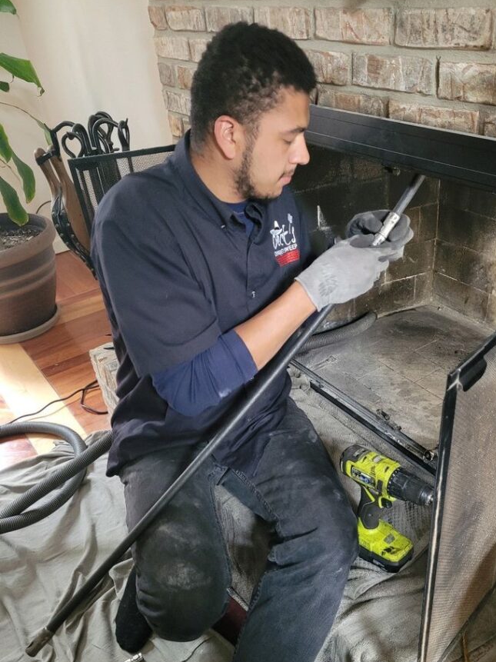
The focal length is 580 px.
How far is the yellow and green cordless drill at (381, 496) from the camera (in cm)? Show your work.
Opposite edges: (386, 456), (386, 571)
Real size ≈ 23.9 cm
Apparent size = 571 - 456 = 115 px
Distance = focal length × real size / apparent size = 580 × 23.9 / 115 = 120.5 cm
